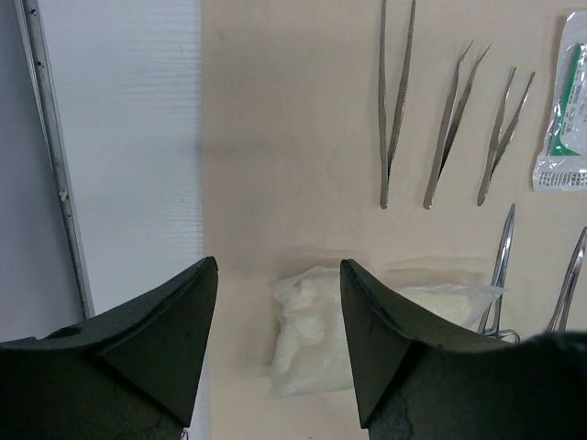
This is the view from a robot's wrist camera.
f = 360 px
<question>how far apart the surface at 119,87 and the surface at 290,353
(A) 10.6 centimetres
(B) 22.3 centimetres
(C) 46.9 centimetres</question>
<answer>B</answer>
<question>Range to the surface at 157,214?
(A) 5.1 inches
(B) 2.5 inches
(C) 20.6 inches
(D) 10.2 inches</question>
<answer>D</answer>
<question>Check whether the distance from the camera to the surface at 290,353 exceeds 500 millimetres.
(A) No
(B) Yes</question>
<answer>A</answer>
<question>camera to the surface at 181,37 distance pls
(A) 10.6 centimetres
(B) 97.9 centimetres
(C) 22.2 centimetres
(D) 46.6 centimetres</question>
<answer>C</answer>
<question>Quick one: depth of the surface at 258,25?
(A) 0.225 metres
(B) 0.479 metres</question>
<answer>A</answer>
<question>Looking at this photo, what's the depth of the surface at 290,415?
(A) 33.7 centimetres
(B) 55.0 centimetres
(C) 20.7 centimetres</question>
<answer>A</answer>
